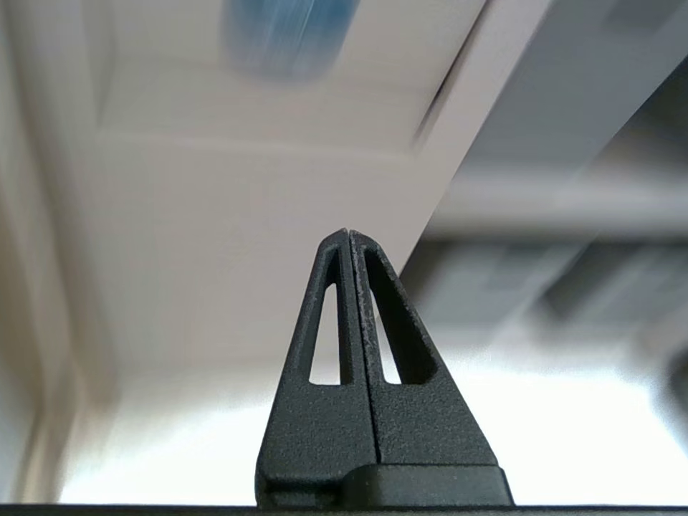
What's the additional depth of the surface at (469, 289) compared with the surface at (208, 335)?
about 0.131 metres
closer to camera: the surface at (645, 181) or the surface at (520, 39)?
the surface at (520, 39)
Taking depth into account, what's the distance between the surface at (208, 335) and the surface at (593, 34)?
about 0.577 metres
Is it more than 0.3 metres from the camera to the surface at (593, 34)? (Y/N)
Y
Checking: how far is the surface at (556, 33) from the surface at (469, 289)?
about 0.413 metres
